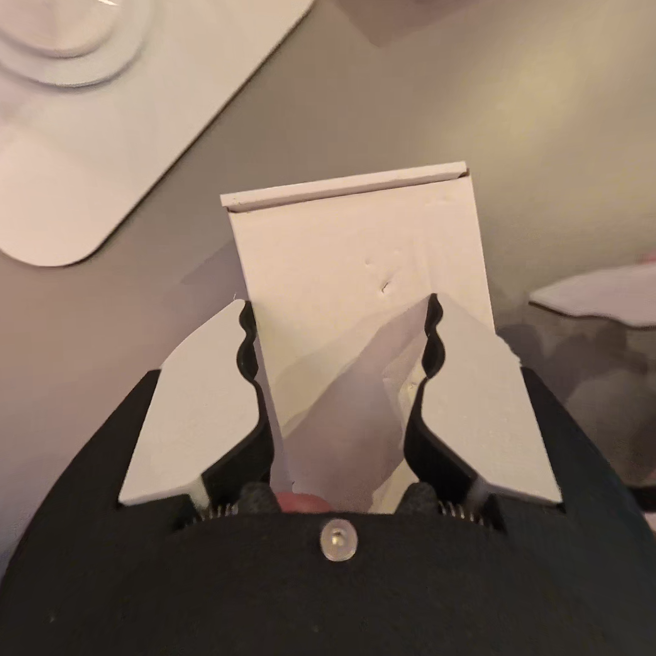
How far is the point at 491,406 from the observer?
0.075m

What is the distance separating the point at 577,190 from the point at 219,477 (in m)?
0.254

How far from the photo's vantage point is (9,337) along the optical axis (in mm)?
170

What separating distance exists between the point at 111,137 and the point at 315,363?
15.7cm

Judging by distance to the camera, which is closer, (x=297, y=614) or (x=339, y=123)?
(x=297, y=614)

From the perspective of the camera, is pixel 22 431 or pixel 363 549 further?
pixel 22 431

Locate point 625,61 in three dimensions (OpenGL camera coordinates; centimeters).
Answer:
(19.1, 17.0, -18.7)

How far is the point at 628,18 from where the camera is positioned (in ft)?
0.606

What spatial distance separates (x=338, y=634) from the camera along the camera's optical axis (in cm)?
4.1

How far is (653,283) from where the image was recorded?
0.117 m

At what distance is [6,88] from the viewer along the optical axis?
0.513 feet

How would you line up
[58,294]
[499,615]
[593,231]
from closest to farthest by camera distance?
[499,615] → [58,294] → [593,231]

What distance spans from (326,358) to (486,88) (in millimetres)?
192

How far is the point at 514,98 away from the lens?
18.4 centimetres

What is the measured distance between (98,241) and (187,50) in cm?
10.9

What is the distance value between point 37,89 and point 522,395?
247 millimetres

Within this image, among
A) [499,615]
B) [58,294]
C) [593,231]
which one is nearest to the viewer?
[499,615]

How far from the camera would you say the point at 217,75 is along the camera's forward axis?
0.541 feet

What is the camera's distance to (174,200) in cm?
17.2

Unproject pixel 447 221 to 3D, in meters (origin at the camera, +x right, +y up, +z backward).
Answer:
(0.053, 0.047, -0.134)

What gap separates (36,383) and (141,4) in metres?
0.200

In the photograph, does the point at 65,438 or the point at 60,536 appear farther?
the point at 65,438

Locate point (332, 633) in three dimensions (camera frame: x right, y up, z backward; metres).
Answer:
(0.001, -0.039, -0.041)
